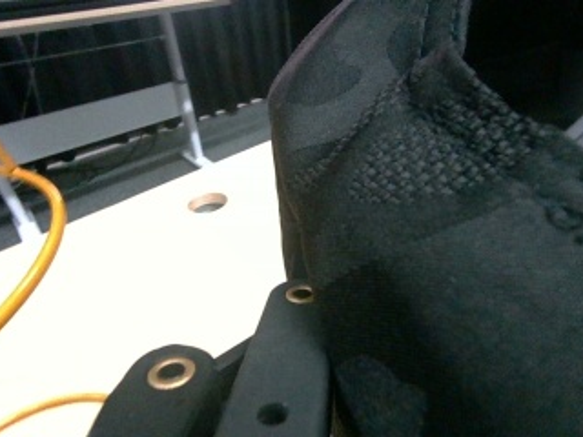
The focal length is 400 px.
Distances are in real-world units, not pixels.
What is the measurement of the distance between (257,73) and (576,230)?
8.116 feet

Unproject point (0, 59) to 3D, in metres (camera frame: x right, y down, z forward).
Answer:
(-1.087, -0.598, 1.530)

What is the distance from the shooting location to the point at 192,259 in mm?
407

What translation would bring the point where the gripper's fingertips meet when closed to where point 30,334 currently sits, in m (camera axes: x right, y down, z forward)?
(-0.238, 0.091, 0.232)

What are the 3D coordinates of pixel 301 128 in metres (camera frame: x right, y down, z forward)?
(0.002, -0.019, 0.084)

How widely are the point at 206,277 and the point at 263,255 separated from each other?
0.193 ft

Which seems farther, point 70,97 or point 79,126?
point 70,97

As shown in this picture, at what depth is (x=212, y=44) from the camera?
2145 mm

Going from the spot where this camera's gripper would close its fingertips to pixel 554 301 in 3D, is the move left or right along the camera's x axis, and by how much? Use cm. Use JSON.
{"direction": "right", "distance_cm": 1.8}

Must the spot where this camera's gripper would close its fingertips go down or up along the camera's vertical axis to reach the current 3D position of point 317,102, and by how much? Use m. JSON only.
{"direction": "up", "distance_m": 0.031}

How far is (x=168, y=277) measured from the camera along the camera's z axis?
38.8 cm

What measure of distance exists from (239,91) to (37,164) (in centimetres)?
111.6

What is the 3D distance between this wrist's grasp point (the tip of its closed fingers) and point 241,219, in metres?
0.355

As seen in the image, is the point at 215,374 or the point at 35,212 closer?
the point at 215,374

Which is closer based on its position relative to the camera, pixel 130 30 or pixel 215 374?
pixel 215 374

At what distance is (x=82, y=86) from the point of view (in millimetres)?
1761

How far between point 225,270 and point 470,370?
0.348 m

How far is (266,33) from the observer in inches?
88.60

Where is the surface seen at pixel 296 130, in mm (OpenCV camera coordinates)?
(1, -19, 85)

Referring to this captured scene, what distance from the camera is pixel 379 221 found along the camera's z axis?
67 millimetres

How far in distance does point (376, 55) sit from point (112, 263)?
398 mm

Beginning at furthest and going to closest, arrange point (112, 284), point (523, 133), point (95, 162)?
point (95, 162), point (112, 284), point (523, 133)

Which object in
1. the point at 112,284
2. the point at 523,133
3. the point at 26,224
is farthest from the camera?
the point at 26,224

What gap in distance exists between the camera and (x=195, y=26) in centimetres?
205.6

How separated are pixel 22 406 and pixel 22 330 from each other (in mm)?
82

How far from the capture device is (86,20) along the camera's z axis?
973 mm

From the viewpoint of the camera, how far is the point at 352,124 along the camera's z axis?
0.077 meters
